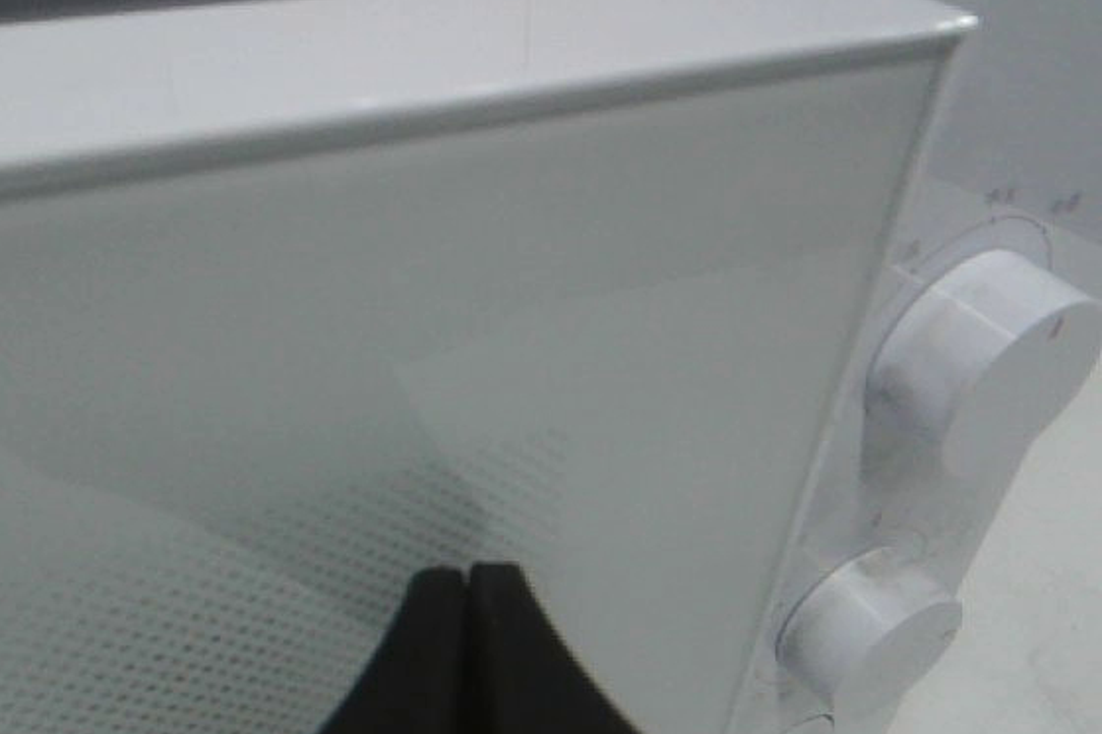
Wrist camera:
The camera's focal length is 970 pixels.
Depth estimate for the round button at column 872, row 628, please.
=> 214 millimeters
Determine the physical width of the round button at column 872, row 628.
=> 38 millimeters
